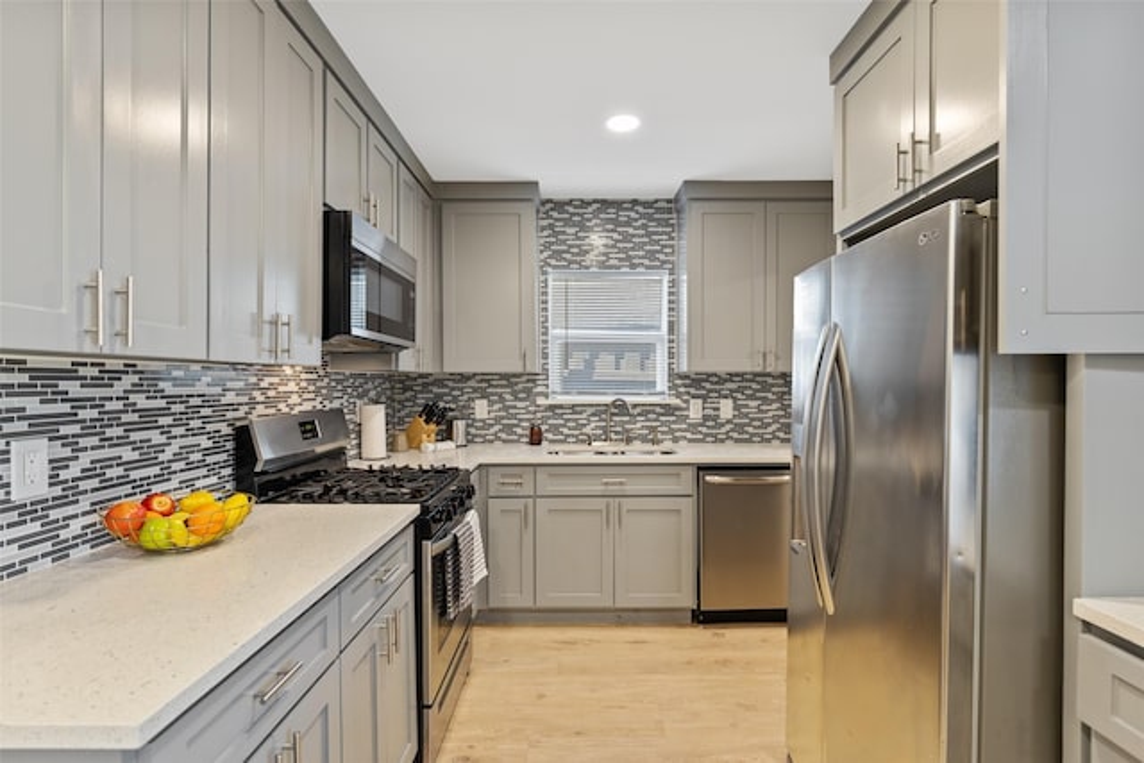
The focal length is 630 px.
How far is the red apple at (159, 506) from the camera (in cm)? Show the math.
Edge pixels: (142, 499), (176, 509)
True size ≈ 8.5 cm
Apparent size = √((176 - 142)² + (509 - 499)²) = 35 px
Depth = focal length · true size / apparent size = 630 · 8.5 / 35 = 153.0 cm
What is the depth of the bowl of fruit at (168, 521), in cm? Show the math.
Edge pixels: (102, 521), (252, 511)
True size ≈ 35.0 cm
Apparent size = √((252 - 102)² + (521 - 511)²) = 150 px
Depth = focal length · true size / apparent size = 630 · 35.0 / 150 = 147.0 cm
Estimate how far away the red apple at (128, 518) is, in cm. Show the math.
Edge pixels: (103, 517), (146, 517)
True size ≈ 9.7 cm
Apparent size = 146 - 103 = 43 px
Depth = focal length · true size / apparent size = 630 · 9.7 / 43 = 142.1 cm
